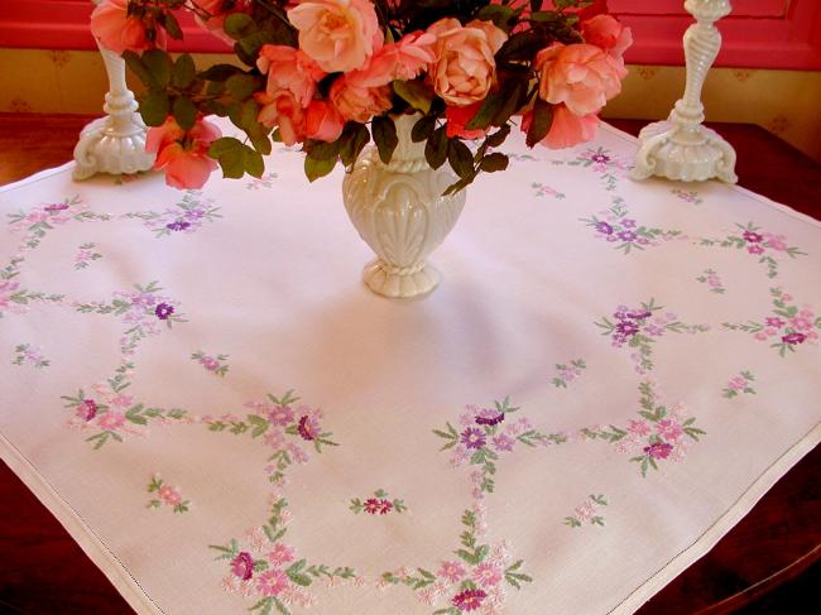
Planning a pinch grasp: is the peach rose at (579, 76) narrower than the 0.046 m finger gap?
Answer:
no
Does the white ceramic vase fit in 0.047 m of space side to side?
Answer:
no
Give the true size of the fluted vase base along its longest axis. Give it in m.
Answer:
0.08
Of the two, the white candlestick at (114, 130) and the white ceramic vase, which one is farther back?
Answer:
white candlestick
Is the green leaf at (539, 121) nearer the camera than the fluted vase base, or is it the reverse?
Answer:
green leaf
